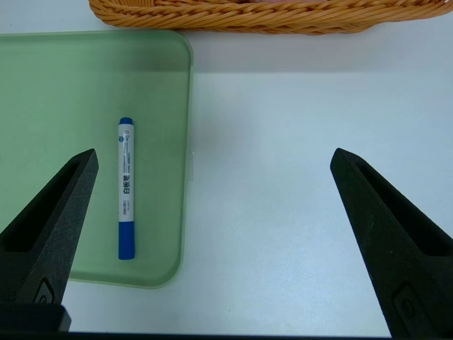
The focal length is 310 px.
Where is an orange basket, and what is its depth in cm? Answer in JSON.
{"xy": [313, 18], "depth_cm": 22.7}
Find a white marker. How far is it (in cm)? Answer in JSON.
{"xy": [126, 125], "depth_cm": 31.5}
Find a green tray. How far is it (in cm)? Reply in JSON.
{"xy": [3, 102], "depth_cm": 35.7}
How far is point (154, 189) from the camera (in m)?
0.322
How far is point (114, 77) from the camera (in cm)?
33.8
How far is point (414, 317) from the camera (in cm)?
7.1
